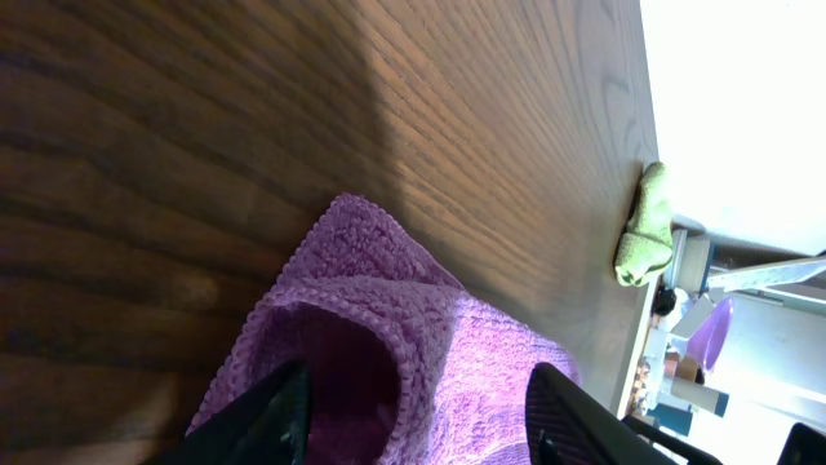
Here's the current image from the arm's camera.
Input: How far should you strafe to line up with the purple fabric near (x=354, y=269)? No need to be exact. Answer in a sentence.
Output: The sideways correction needed to align the end effector with the purple fabric near (x=354, y=269) is 2cm to the left.
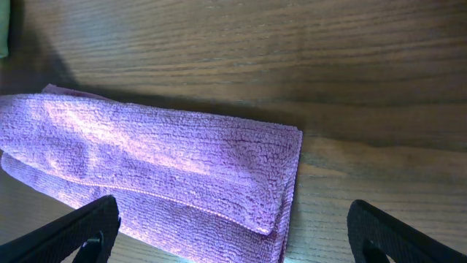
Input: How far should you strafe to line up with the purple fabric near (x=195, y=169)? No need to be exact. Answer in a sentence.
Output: The sideways correction needed to align the end effector with the purple fabric near (x=195, y=169) is 3cm to the left.
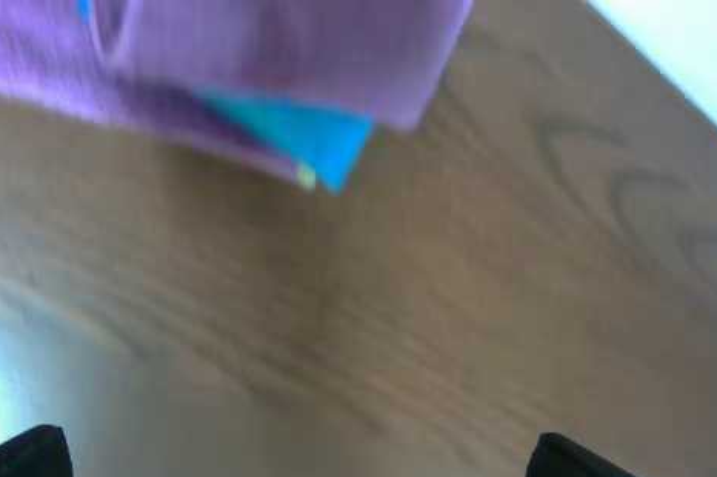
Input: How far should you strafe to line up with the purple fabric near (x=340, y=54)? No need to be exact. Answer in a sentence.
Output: The sideways correction needed to align the end effector with the purple fabric near (x=340, y=54) is 2cm to the right.
